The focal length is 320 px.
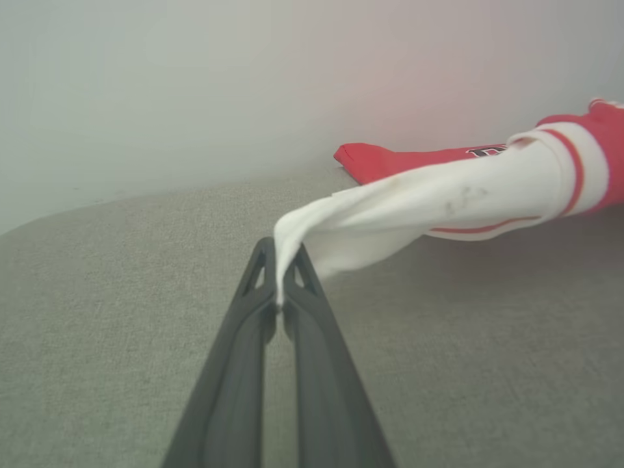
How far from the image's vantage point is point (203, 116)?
42.9cm

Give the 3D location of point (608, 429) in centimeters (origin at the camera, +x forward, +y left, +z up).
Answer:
(14.3, -13.2, -8.7)

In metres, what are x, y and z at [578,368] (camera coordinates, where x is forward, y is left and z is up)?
(0.163, -0.133, -0.067)

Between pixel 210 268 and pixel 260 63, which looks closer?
pixel 210 268

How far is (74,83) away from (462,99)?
527 millimetres

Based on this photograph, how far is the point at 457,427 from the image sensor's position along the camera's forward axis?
5.81 inches

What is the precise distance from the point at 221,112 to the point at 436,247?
0.34 meters

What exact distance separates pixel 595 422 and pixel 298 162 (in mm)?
424

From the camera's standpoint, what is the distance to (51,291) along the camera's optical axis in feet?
0.75

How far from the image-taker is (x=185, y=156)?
46.4cm

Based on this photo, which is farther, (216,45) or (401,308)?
(216,45)

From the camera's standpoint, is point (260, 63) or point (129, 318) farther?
point (260, 63)

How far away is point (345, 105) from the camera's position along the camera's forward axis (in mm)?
441

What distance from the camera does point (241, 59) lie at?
1.273 ft

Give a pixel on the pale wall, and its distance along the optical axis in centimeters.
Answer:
(136, 98), 40.2 centimeters

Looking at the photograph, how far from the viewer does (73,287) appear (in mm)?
229

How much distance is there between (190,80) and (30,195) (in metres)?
0.34

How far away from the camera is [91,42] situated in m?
0.35
